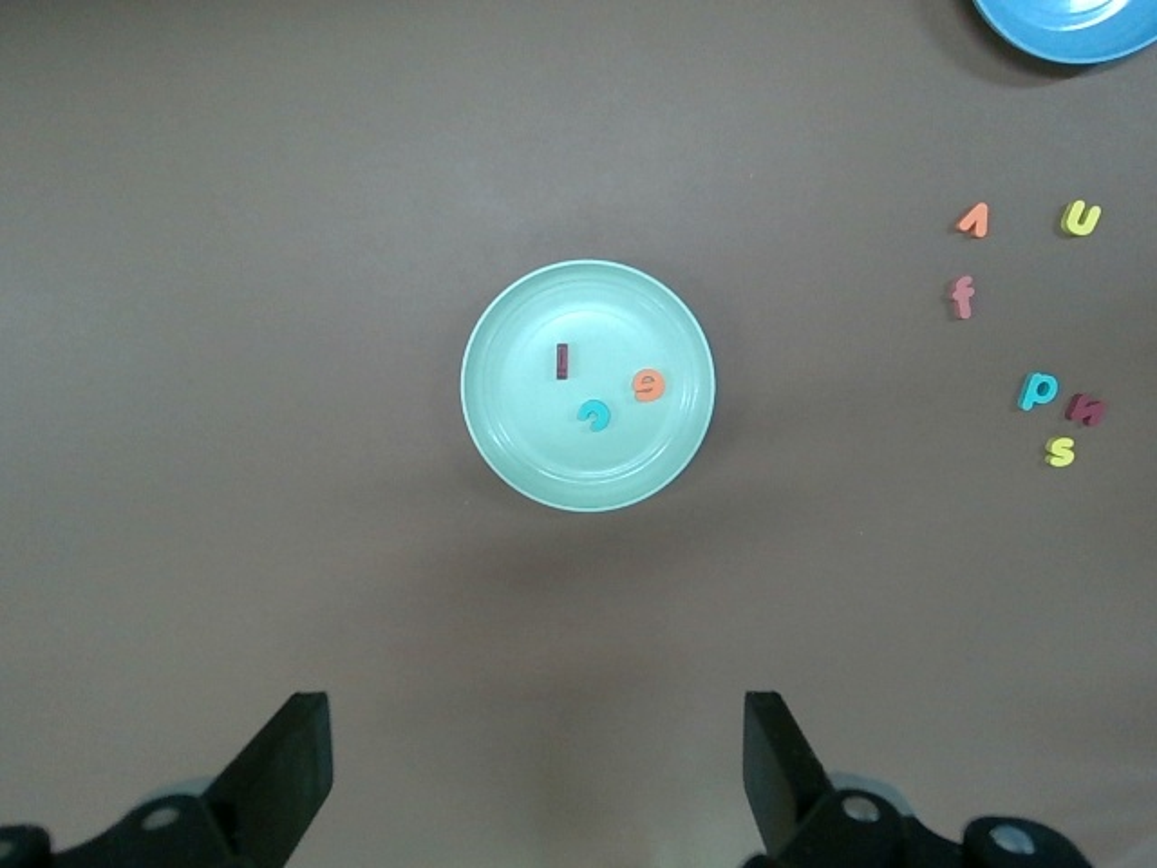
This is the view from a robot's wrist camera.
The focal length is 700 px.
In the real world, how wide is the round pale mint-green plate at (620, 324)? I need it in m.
0.197
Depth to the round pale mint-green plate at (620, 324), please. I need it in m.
0.555
